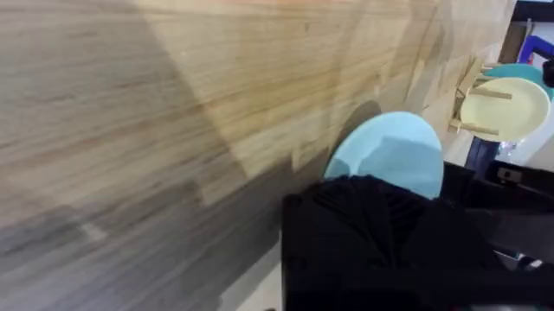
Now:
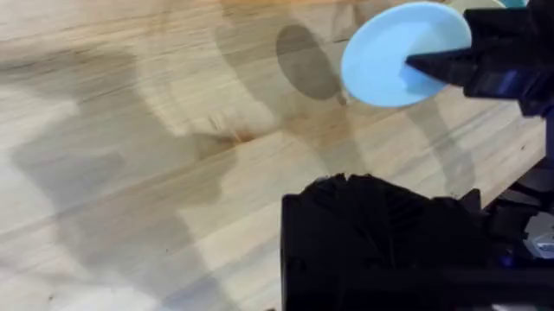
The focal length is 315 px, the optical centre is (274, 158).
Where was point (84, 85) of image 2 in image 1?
[205, 230]
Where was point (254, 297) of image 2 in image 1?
out of view
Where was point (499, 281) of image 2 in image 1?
on the gripper
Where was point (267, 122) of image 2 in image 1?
hidden
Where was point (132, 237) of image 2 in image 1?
out of view
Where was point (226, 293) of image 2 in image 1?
out of view
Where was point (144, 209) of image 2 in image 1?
out of view
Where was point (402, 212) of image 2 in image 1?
on the gripper
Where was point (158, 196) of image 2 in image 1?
out of view
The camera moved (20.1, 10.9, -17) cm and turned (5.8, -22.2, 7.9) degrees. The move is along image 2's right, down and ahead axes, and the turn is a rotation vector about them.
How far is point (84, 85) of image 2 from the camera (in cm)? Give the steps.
Same point in image 1: (205, 230)
Lens distortion: small
With the camera's turn undone = (205, 230) rotated by (-5.8, 22.2, -7.9) degrees = (341, 265)
Parallax in x = 341 − 84 = 257 px
Pixels from centre = 341 − 274 = 67 px
Depth = (focal length × move right − pixels from centre × move ahead) ÷ parallax = (315 × 20.1 − 67 × (-17)) ÷ 257 = (6331.5 − (-1139)) ÷ 257 = 7470.5 ÷ 257 = 29.1 cm
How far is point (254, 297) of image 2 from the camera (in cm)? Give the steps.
Same point in image 1: out of view, so can't triangulate
Depth ≈ 42.6 cm
